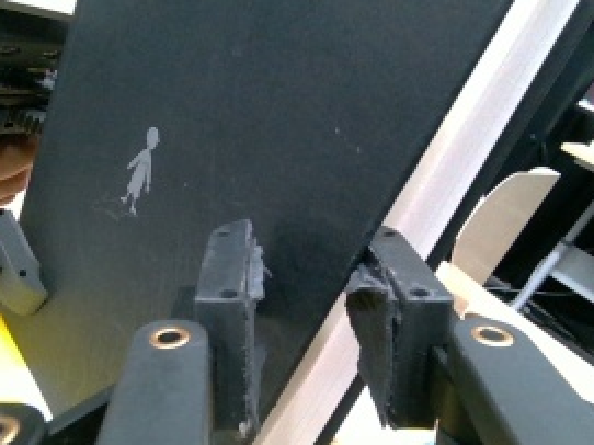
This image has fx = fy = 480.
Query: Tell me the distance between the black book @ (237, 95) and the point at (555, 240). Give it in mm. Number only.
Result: 2144
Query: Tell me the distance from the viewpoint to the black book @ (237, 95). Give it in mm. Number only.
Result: 110
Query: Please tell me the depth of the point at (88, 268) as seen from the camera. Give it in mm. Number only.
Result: 165
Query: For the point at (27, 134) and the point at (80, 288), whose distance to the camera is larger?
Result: point at (27, 134)
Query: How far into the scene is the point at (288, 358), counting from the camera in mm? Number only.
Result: 95
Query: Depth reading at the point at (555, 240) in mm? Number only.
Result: 1980
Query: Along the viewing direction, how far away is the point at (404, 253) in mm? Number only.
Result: 84
